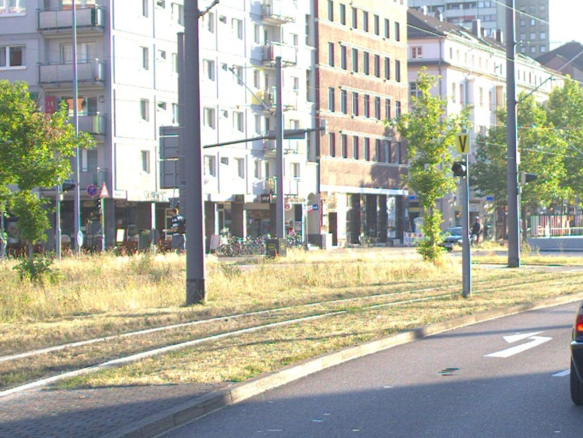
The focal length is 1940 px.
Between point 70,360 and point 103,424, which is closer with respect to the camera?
point 103,424

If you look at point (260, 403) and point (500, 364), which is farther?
point (500, 364)

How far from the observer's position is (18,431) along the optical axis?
555 inches

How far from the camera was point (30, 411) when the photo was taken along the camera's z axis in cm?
1583

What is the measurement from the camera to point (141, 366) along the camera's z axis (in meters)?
21.1

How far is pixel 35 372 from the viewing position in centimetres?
2022

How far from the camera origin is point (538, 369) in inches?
813

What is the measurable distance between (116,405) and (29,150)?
28.2m

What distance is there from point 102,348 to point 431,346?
13.5 ft

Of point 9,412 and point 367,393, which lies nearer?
point 9,412

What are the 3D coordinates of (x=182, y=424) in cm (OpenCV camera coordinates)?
(-80, 148, 1410)

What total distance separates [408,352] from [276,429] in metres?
8.58

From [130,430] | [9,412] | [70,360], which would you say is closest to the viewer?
[130,430]

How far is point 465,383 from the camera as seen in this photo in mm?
18976

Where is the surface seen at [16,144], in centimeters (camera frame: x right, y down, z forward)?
(-606, -163, 4297)

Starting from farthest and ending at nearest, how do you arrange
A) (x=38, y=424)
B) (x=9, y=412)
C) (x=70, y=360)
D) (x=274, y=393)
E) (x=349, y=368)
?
(x=70, y=360) > (x=349, y=368) > (x=274, y=393) > (x=9, y=412) > (x=38, y=424)

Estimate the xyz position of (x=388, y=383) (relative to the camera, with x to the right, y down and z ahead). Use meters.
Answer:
(0.95, 1.61, 18.92)

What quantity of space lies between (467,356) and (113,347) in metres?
4.53

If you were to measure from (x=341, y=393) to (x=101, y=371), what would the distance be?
3548 millimetres

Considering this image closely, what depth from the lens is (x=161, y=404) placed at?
15707mm

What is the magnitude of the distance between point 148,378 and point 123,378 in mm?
350

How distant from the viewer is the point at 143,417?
571 inches

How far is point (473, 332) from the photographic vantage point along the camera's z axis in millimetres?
27139
